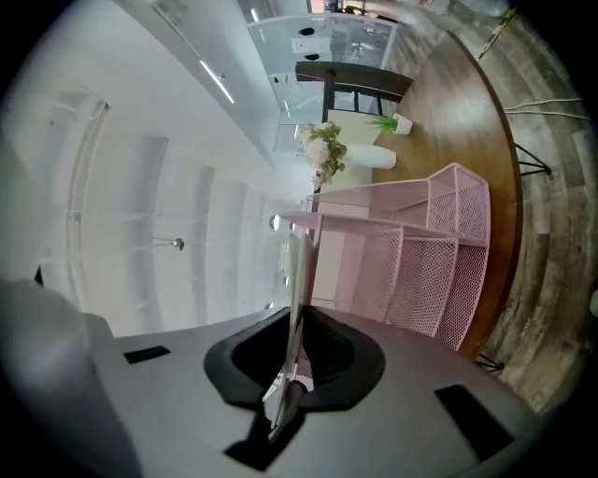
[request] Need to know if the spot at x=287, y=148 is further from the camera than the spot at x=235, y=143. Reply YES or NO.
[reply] YES
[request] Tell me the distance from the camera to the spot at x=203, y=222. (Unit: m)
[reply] 2.95
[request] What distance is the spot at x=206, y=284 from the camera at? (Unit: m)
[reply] 3.15
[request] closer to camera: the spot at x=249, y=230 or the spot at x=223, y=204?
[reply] spot at x=223, y=204
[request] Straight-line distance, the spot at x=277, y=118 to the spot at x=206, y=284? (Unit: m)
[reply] 4.83
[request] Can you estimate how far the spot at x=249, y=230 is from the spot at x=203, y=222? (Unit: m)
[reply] 1.93
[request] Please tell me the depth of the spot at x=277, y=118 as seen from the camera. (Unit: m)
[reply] 3.18
